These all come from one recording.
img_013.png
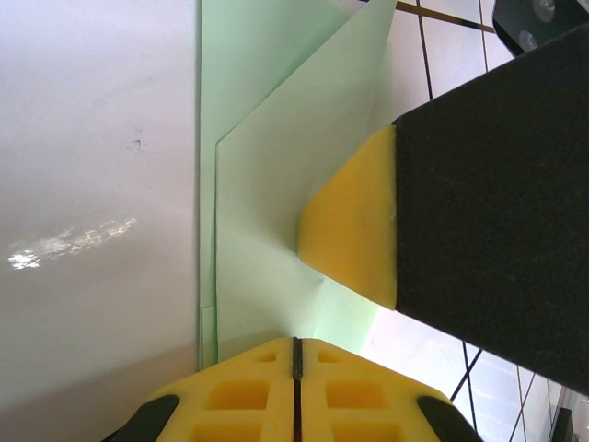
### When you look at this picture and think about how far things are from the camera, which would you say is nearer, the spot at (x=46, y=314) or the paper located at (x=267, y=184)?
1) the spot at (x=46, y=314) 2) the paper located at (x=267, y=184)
1) the spot at (x=46, y=314)

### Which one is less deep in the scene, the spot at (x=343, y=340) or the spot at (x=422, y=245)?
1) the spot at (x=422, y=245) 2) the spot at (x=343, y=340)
1) the spot at (x=422, y=245)

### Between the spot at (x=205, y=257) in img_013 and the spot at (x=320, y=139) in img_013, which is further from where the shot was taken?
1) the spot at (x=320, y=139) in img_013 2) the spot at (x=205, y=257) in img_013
1) the spot at (x=320, y=139) in img_013

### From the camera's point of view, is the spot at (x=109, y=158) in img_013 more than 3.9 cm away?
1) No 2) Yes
2) Yes

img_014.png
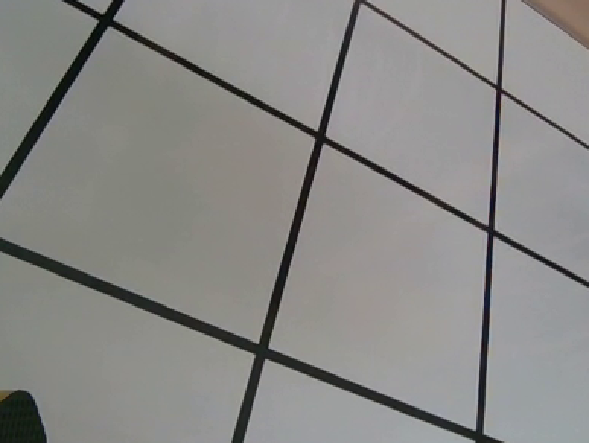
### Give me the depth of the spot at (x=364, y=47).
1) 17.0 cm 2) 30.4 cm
2) 30.4 cm

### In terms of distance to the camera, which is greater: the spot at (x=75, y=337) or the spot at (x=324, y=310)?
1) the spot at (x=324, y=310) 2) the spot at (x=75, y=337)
1) the spot at (x=324, y=310)

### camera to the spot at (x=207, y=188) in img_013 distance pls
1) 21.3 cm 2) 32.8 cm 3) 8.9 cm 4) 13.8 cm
3) 8.9 cm

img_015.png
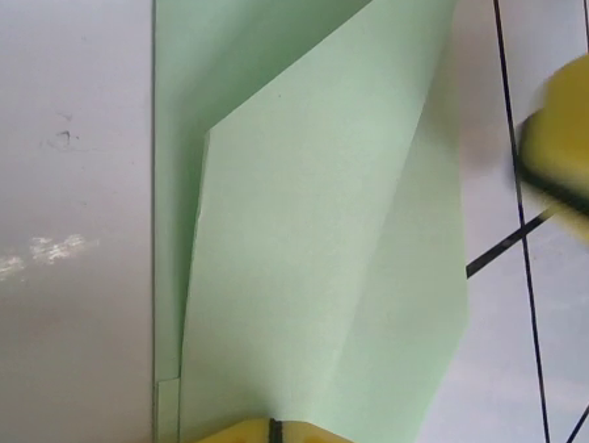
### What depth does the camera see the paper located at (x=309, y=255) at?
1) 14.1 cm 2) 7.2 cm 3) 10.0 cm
3) 10.0 cm

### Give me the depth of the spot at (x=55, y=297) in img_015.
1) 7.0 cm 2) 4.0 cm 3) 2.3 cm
1) 7.0 cm

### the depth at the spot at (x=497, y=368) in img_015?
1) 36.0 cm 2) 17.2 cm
2) 17.2 cm

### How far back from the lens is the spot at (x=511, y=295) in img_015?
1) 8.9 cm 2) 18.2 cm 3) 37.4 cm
2) 18.2 cm

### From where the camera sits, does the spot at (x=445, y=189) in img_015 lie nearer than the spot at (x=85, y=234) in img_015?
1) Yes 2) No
2) No

